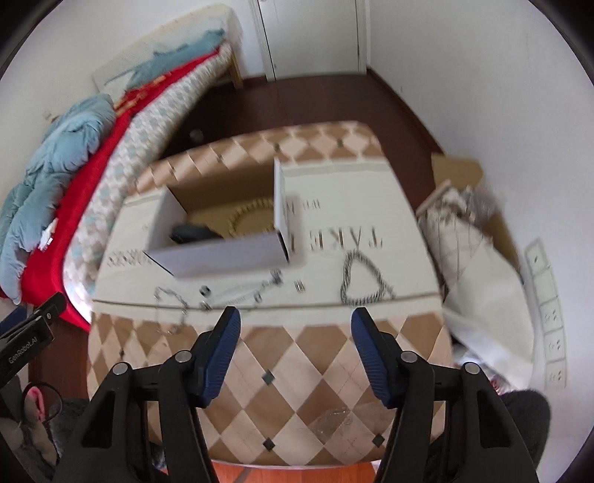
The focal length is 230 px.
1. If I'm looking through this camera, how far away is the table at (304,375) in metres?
roughly 0.226 m
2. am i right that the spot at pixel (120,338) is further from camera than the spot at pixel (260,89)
no
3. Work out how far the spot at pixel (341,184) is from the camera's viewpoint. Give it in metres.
roughly 0.346 m
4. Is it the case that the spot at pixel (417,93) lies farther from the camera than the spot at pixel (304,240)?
yes
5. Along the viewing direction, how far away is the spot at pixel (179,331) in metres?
roughly 0.267 m
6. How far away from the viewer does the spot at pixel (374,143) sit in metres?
roughly 0.388 m
